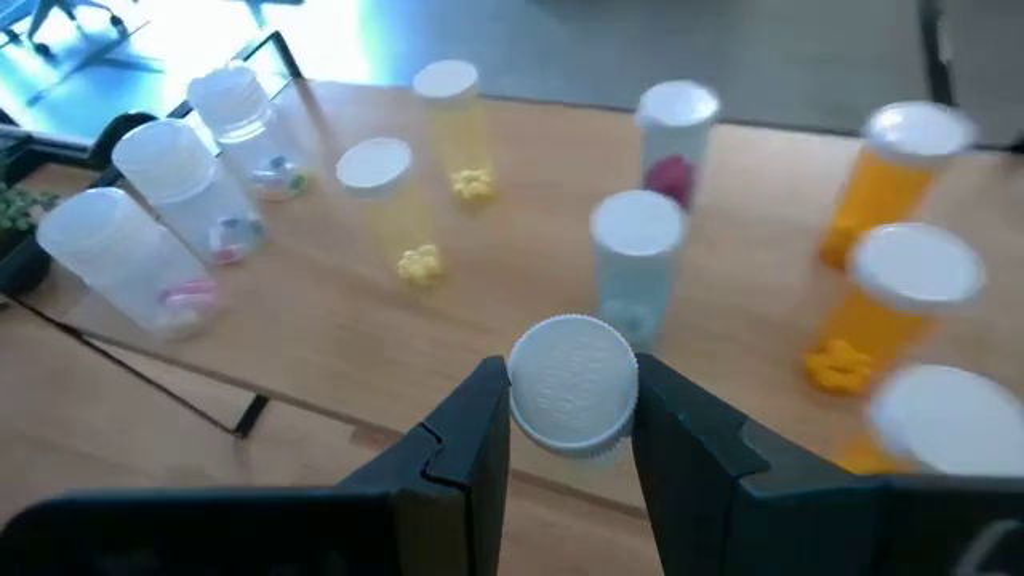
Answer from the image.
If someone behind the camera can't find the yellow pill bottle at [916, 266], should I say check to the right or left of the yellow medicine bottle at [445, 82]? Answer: right
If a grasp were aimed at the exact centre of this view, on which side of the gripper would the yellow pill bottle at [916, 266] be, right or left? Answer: right
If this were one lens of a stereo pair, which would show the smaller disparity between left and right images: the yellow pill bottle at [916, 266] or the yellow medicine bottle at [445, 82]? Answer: the yellow medicine bottle
